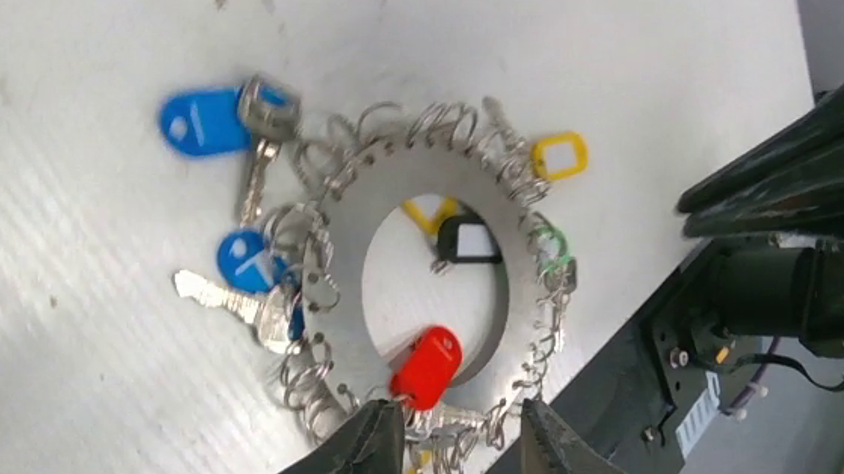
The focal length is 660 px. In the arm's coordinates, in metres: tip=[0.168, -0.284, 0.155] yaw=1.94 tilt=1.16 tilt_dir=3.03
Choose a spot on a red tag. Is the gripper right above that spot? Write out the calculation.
Red tag: pixel (428, 372)
Going straight down, the gripper lands at: (205, 400)
Gap right in the picture ≈ 0.092 m
Gap up in the picture ≈ 0.011 m
Picture right, in the arm's axes = (cos(yaw), sin(yaw)) = (cos(1.94), sin(1.94)) = (-0.361, 0.933)
Picture up, in the arm's axes = (-sin(yaw), cos(yaw)) = (-0.933, -0.361)
Move = gap right × picture right + gap up × picture up = 0.092 × (-0.361, 0.933) + 0.011 × (-0.933, -0.361) = (-0.043, 0.082) m
New position = tip + move = (0.168, -0.284) + (-0.043, 0.082) = (0.125, -0.202) m
Length of the move = √((-0.043)² + 0.082²) = 0.093 m
Lined up (within 0.02 m)? 0.093 ≥ 0.02, so no
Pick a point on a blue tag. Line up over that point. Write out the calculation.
Blue tag: pixel (201, 127)
Going straight down, the gripper lands at: (205, 400)
Gap right in the picture ≈ -0.011 m
Gap up in the picture ≈ 0.096 m
Picture right, in the arm's axes = (cos(yaw), sin(yaw)) = (cos(1.94), sin(1.94)) = (-0.361, 0.933)
Picture up, in the arm's axes = (-sin(yaw), cos(yaw)) = (-0.933, -0.361)
Move = gap right × picture right + gap up × picture up = -0.011 × (-0.361, 0.933) + 0.096 × (-0.933, -0.361) = (-0.086, -0.045) m
New position = tip + move = (0.168, -0.284) + (-0.086, -0.045) = (0.082, -0.329) m
Length of the move = √((-0.086)² + (-0.045)²) = 0.097 m
Lined up already (within 0.02 m)? 0.097 ≥ 0.02, so no
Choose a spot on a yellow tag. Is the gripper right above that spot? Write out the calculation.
Yellow tag: pixel (557, 150)
Going straight down, the gripper lands at: (205, 400)
Gap right in the picture ≈ 0.176 m
Gap up in the picture ≈ 0.133 m
Picture right, in the arm's axes = (cos(yaw), sin(yaw)) = (cos(1.94), sin(1.94)) = (-0.361, 0.933)
Picture up, in the arm's axes = (-sin(yaw), cos(yaw)) = (-0.933, -0.361)
Move = gap right × picture right + gap up × picture up = 0.176 × (-0.361, 0.933) + 0.133 × (-0.933, -0.361) = (-0.188, 0.116) m
New position = tip + move = (0.168, -0.284) + (-0.188, 0.116) = (-0.020, -0.168) m
Length of the move = √((-0.188)² + 0.116²) = 0.221 m
Lined up (within 0.02 m)? 0.221 ≥ 0.02, so no
